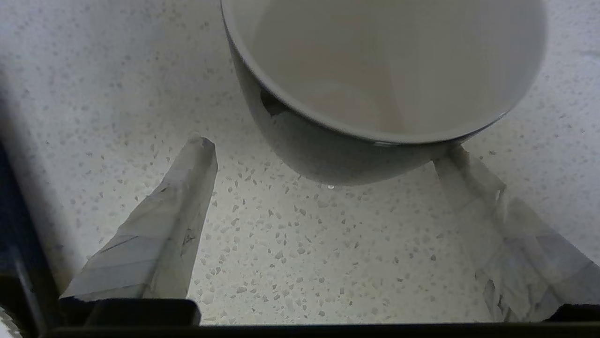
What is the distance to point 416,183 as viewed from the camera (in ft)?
0.561

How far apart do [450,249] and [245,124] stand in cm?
13.4

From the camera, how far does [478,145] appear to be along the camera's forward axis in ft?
0.570

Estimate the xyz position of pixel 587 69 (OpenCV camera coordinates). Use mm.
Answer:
(191, -67, 197)

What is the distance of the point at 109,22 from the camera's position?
0.553 feet

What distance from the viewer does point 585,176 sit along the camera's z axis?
0.578 ft

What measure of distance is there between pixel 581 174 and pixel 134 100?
0.260 metres

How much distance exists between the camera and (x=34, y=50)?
0.165 meters

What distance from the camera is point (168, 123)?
0.539 ft

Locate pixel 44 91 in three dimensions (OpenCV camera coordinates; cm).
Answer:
(-13.7, -4.2, 16.0)

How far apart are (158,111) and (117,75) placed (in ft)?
0.097

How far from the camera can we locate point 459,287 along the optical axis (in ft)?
0.540

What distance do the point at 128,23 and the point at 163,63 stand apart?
1.25 inches

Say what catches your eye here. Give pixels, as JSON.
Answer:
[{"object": "white cup", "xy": [374, 84]}]

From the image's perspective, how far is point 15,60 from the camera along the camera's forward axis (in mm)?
164
